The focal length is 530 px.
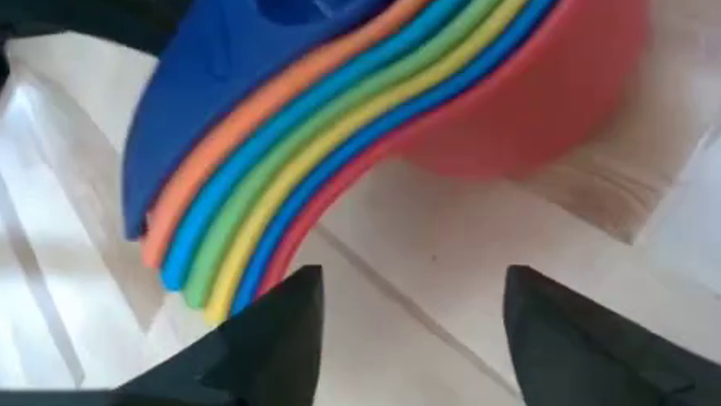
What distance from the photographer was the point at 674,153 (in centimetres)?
12.1

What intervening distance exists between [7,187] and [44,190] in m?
0.072

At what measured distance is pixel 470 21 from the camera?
92 millimetres

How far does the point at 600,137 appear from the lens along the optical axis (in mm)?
133

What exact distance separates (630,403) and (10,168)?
45.5 cm

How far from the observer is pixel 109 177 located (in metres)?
0.297

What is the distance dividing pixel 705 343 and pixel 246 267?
0.097 meters

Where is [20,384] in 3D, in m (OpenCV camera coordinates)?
(-0.192, 0.102, 0.298)

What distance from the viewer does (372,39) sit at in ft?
0.312

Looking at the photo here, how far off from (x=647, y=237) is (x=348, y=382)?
93 mm

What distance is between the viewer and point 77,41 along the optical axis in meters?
0.388

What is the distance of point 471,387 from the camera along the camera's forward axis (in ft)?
0.449

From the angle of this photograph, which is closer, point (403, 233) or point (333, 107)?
point (333, 107)

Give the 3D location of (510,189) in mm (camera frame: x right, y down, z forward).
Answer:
(41, -4, 145)

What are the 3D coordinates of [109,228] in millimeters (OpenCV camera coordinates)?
(-133, 13, 282)

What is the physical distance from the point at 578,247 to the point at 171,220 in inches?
3.77

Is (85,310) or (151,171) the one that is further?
(85,310)

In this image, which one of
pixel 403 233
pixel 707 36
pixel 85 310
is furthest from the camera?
pixel 85 310

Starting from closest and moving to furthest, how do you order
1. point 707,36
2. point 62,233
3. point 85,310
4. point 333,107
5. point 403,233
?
point 333,107
point 707,36
point 403,233
point 85,310
point 62,233

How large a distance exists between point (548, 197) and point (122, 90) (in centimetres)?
27.1

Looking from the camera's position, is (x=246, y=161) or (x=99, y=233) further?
(x=99, y=233)

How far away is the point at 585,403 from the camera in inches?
2.91

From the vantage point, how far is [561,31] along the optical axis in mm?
92
